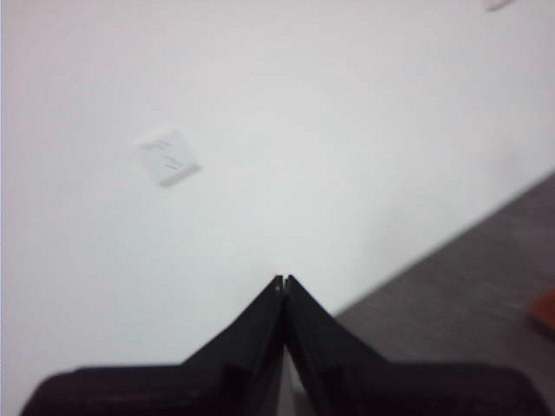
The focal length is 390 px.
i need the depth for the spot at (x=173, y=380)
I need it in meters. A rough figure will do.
0.05
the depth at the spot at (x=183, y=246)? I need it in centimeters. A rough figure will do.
82
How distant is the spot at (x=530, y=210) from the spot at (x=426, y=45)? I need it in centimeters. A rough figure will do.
48
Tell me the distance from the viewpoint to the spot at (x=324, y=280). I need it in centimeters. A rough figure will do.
95
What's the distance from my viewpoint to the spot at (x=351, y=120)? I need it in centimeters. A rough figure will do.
88
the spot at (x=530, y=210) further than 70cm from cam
Yes
